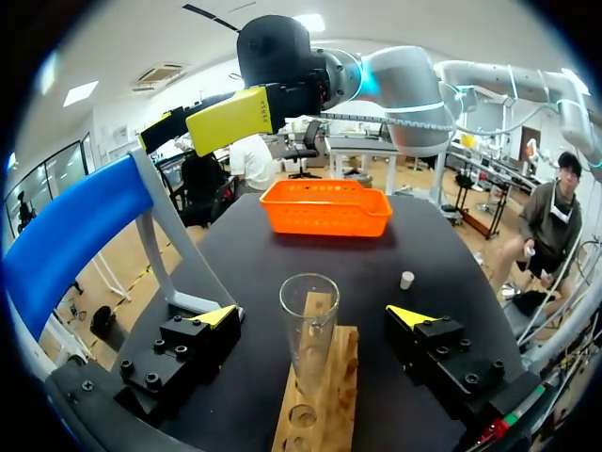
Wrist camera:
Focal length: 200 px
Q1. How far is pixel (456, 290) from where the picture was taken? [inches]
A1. It's 11.5 inches away.

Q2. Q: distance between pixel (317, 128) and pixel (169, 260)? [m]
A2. 2.533 metres or so.

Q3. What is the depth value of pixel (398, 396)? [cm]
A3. About 16.6 centimetres from the camera.

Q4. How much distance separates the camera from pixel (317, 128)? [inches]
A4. That's 102.5 inches.

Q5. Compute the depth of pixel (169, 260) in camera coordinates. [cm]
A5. Maybe 159.9 centimetres.

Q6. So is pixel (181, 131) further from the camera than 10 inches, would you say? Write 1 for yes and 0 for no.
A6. 0

